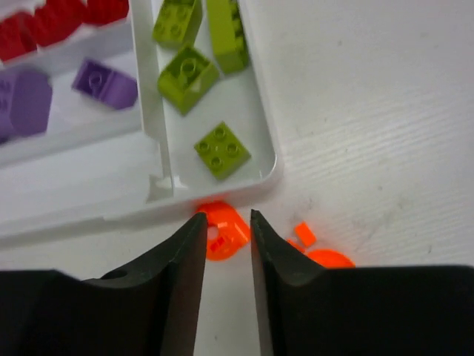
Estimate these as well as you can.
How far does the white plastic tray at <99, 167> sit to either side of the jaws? My estimate is 12.2 cm to the left.
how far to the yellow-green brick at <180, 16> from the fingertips Something like 18.8 cm.
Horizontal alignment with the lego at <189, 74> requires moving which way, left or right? Left.
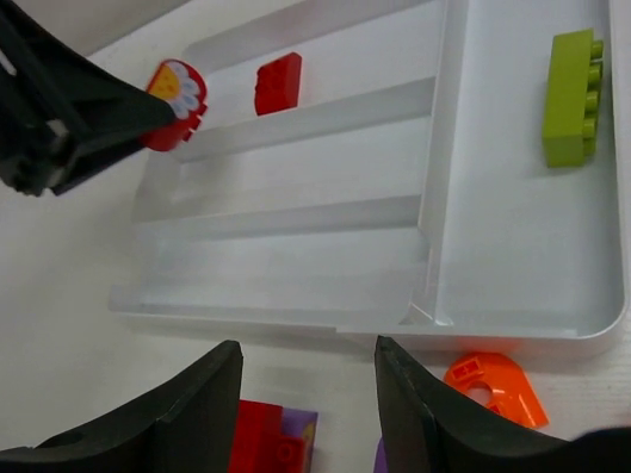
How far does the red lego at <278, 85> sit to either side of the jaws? My estimate is 3.0 cm to the left.
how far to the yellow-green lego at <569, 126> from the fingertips Something like 18.5 cm.
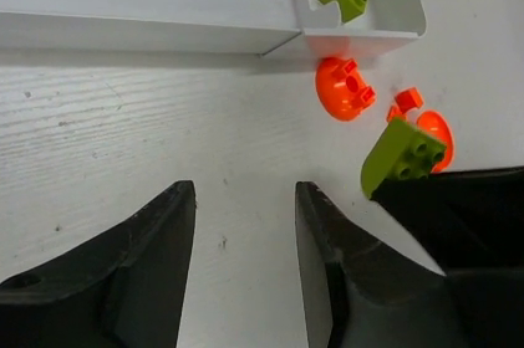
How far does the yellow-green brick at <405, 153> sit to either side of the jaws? My estimate is 7.9 cm to the right.
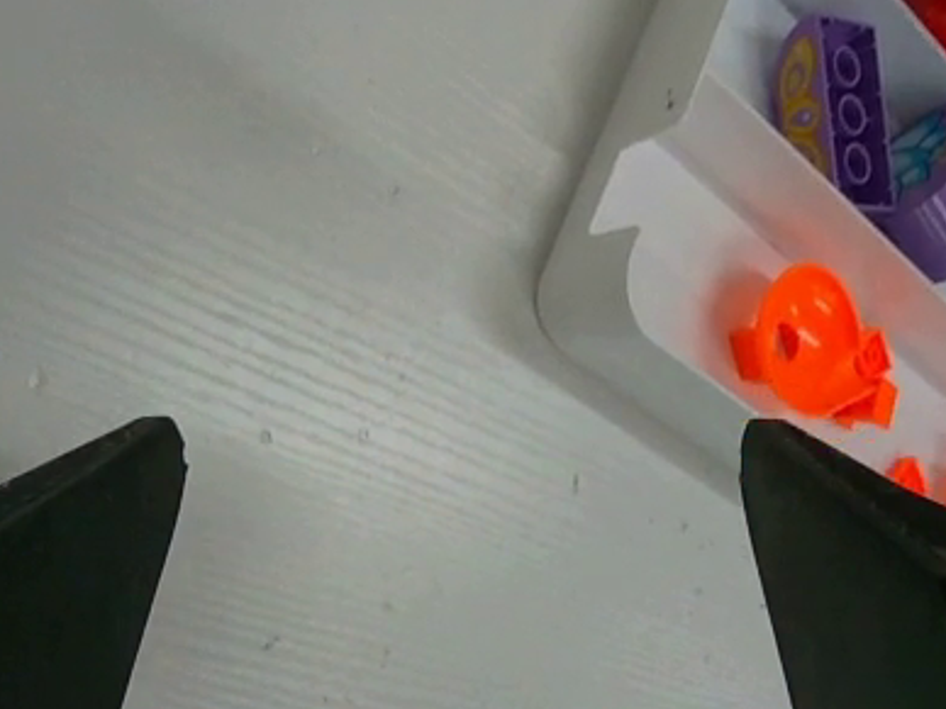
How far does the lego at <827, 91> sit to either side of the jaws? My estimate is 10.9 cm to the right.
